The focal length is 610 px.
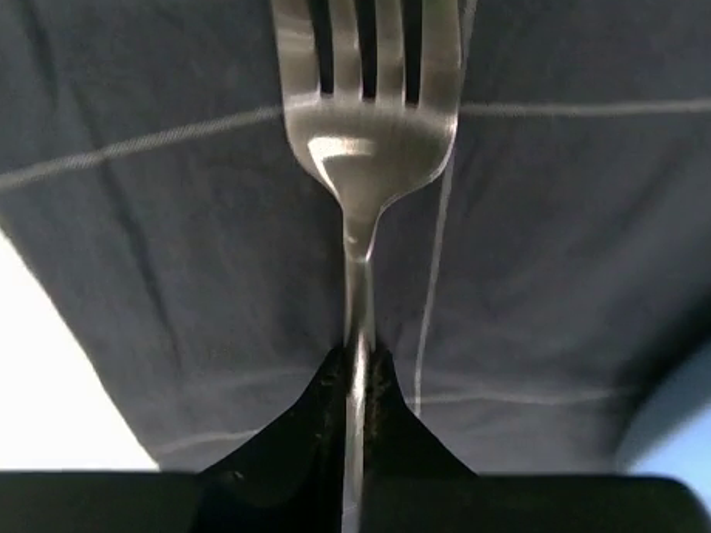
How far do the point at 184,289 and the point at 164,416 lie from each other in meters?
0.052

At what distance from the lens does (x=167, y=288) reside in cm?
11.6

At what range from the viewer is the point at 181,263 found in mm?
111

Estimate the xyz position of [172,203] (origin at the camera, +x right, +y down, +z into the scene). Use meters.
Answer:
(-0.030, -0.010, 0.101)

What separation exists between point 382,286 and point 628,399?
84mm

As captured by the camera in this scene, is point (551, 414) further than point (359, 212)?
Yes

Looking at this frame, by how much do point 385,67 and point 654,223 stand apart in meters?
0.060

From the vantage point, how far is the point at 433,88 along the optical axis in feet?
0.290

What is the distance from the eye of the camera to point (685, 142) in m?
0.097

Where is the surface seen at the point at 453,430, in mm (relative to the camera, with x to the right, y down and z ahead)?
(29, 48, 173)

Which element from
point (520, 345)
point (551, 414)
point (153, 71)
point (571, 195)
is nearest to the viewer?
point (153, 71)

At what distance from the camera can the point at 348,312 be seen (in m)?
0.126

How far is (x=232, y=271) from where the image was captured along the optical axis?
11.5 cm

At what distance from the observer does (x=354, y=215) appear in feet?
0.342

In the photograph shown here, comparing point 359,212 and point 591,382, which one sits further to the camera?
point 591,382

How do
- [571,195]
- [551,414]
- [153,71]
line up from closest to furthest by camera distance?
[153,71], [571,195], [551,414]

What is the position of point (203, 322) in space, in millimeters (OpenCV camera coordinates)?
(-31, 11, 125)

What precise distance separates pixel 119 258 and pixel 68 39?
0.040 metres

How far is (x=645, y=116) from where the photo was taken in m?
0.094

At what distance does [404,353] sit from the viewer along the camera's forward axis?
0.142m

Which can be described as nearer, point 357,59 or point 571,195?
point 357,59

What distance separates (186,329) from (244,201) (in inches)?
1.48

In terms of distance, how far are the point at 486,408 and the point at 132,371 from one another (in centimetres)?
9.1
